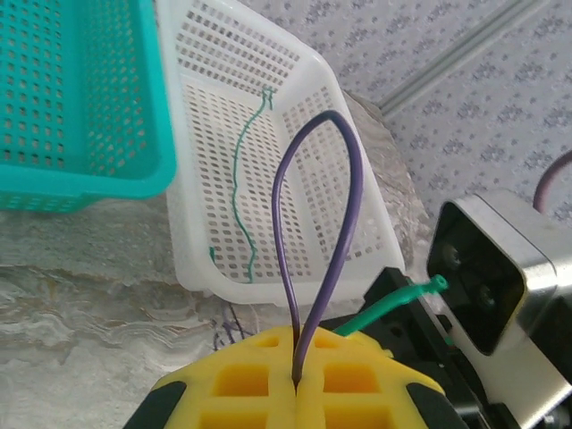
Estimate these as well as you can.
The point at 547,139 is at a depth of 686 millimetres.
The vector from the point at 528,311 to the point at 100,174 has a length of 298 millimetres.
In the real scene, the point at 46,340 and the point at 547,139 are separated by 845 millimetres, point to point.
From the lens, the point at 100,174 is about 286 millimetres away.
The depth of the point at 117,409 is 249 millimetres.
Checking the point at 528,311 against the point at 46,340, the one with less depth is the point at 528,311.
